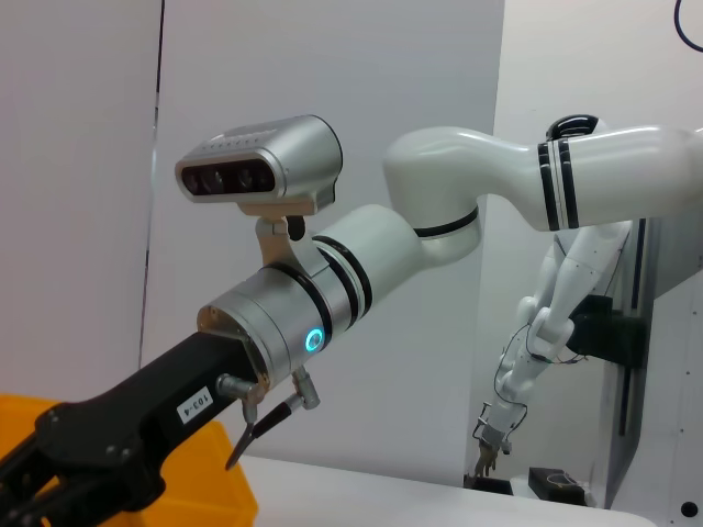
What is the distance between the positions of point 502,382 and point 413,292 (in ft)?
4.017

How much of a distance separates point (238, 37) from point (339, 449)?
0.496 m

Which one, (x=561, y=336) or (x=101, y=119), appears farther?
(x=561, y=336)

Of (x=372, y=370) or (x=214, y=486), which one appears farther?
(x=372, y=370)

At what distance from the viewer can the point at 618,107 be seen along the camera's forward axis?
2.232 meters

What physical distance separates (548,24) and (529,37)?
71 mm

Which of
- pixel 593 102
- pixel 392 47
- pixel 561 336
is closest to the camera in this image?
pixel 392 47

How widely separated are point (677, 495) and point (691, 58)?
136.3cm

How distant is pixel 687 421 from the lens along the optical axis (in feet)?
6.092

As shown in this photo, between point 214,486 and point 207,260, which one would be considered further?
point 207,260

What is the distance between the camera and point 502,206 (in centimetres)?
234.5

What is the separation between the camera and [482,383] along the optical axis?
2389 millimetres

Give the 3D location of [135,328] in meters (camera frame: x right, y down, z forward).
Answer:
(-0.252, 0.076, 0.813)

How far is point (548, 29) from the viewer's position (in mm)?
2245

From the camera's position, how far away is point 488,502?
27.69 inches

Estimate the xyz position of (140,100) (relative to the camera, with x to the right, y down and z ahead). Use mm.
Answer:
(-236, -192, 779)

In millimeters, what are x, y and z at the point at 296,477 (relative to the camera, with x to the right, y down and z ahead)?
(-52, 231, 733)

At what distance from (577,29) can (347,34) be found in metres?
1.734

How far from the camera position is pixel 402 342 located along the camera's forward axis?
0.770 metres

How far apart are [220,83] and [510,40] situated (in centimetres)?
173.2

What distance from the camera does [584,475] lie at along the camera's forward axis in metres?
2.320

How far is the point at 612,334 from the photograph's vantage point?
6.219 ft

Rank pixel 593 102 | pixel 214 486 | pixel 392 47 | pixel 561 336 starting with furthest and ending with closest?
1. pixel 593 102
2. pixel 561 336
3. pixel 392 47
4. pixel 214 486
